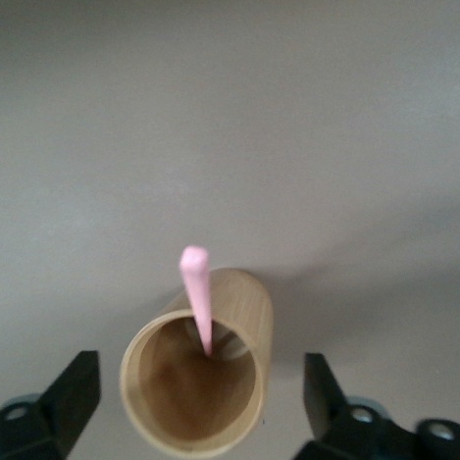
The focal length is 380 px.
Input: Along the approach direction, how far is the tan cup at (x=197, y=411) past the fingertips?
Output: 0.070m
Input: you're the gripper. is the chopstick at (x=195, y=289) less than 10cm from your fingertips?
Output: yep
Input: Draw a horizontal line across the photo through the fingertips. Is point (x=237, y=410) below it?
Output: yep
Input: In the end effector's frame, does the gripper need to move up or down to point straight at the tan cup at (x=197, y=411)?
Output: down
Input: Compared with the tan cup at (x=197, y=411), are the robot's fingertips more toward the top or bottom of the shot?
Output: top
